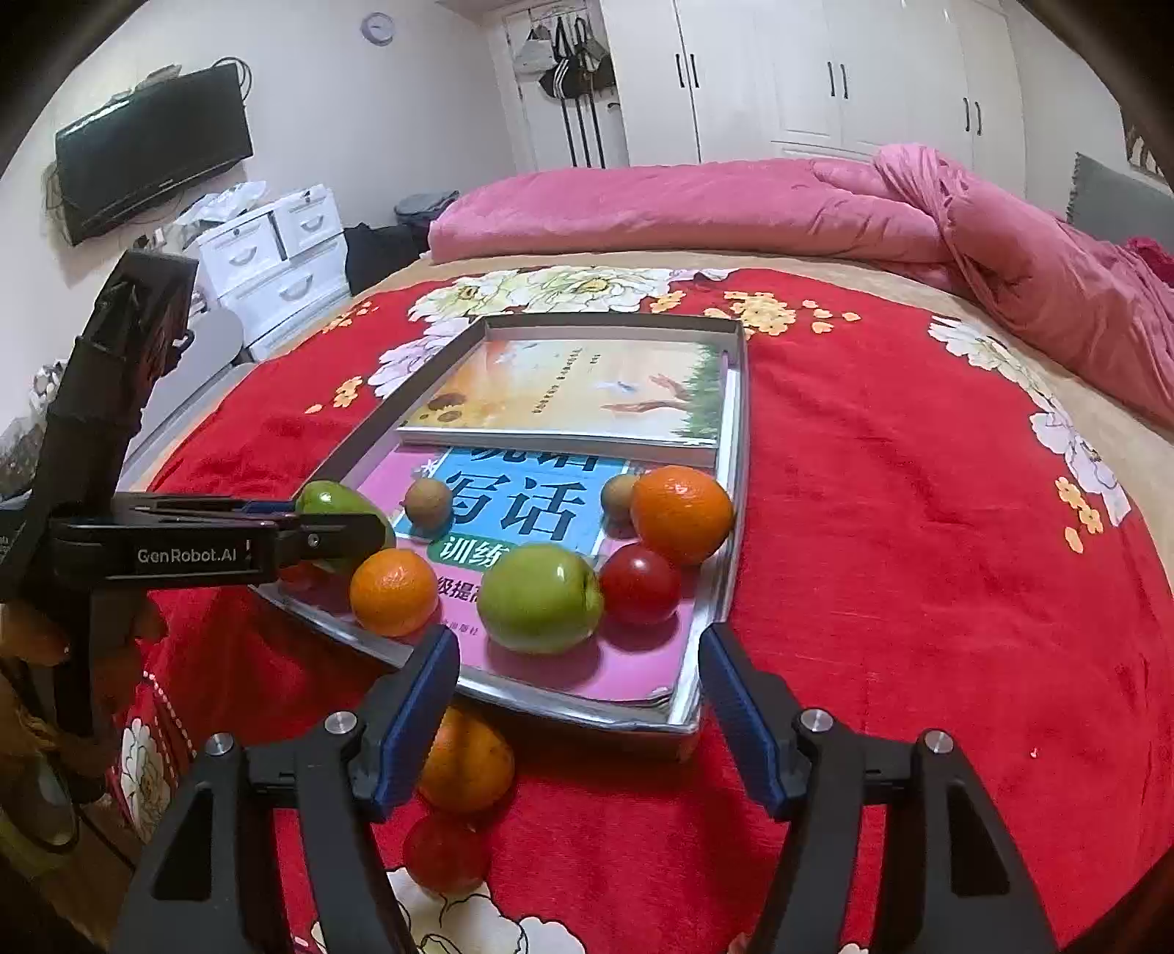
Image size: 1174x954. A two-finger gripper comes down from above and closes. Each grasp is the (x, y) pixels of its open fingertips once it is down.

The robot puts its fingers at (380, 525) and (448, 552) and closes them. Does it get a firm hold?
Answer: No

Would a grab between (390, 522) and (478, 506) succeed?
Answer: No

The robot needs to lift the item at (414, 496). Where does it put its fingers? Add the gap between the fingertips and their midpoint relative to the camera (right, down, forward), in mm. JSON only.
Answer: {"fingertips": [[401, 502], [468, 528]], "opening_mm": 51, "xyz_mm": [-78, 0, 226]}

